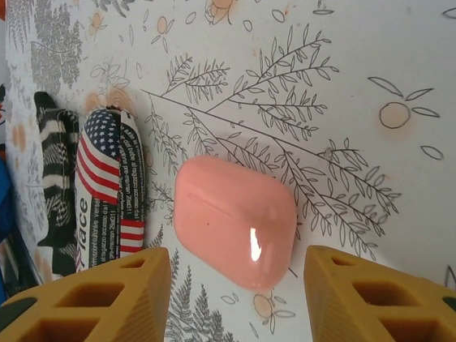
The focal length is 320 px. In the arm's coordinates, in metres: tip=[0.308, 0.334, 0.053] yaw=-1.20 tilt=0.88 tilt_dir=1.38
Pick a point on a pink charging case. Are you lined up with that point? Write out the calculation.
Pink charging case: pixel (234, 212)
Where the gripper would land if lowered straight down: (280, 246)
Gap right in the image ~ -0.015 m
Gap up in the image ~ 0.010 m
Image right, in the arm's axes = (cos(yaw), sin(yaw)) = (cos(-1.20), sin(-1.20)) = (0.362, -0.932)
Image up, in the arm's axes = (-sin(yaw), cos(yaw)) = (0.932, 0.362)
Move = gap right * image right + gap up * image up = -0.015 * (0.362, -0.932) + 0.010 * (0.932, 0.362) = (0.004, 0.018) m
Target = tip + move = (0.308, 0.334) + (0.004, 0.018) = (0.312, 0.352) m
Distance to move = sqrt(0.004**2 + 0.018**2) = 0.018 m
Lined up (within 0.02 m)? 0.018 < 0.02, so yes
